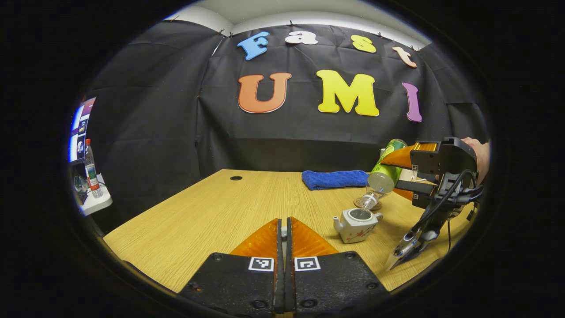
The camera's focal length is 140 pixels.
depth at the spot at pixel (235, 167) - 77.2 cm
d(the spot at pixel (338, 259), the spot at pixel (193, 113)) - 90.0 cm
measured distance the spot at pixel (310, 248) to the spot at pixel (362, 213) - 17.2 cm
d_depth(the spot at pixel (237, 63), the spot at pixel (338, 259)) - 59.1 cm
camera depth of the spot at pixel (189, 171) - 68.1 cm
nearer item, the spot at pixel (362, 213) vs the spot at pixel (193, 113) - The spot at pixel (362, 213)
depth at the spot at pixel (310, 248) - 8.6 cm
